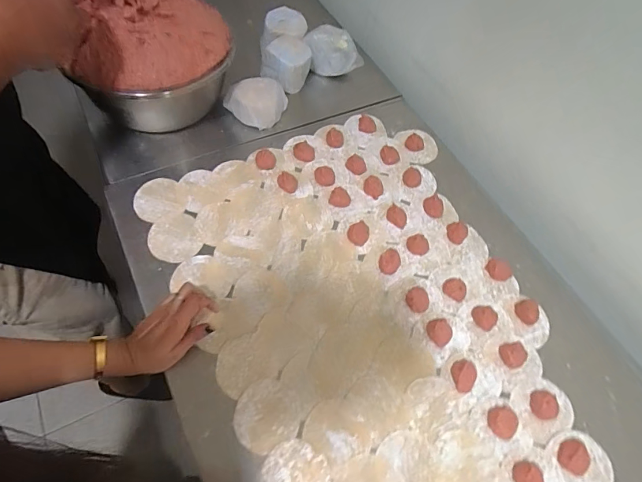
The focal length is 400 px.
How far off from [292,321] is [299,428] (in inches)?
5.39

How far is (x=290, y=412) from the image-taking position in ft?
1.63

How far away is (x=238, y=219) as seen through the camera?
620 millimetres

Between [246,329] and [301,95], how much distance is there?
0.48 meters

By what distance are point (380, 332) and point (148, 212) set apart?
0.40 m

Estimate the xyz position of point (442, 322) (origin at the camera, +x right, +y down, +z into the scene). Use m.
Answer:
(0.171, 0.115, 0.571)

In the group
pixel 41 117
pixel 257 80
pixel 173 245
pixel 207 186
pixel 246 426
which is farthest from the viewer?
pixel 41 117

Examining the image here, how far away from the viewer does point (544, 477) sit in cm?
49.3

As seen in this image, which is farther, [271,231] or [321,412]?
[271,231]

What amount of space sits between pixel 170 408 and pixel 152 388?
0.08 metres

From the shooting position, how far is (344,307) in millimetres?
573

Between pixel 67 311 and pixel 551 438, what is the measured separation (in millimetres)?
773

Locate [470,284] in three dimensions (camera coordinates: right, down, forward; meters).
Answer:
(0.227, 0.065, 0.618)

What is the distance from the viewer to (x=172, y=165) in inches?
25.96

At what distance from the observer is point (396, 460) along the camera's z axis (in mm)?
483

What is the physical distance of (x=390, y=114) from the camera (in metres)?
0.80

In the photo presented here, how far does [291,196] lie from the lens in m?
0.66

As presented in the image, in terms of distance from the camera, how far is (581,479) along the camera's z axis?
1.638ft

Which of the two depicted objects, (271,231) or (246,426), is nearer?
(246,426)

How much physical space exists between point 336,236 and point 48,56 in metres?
0.44

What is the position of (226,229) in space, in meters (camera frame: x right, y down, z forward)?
(-0.148, -0.018, 0.609)

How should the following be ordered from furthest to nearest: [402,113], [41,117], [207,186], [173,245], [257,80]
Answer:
[41,117]
[402,113]
[257,80]
[207,186]
[173,245]

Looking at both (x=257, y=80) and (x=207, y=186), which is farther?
(x=257, y=80)
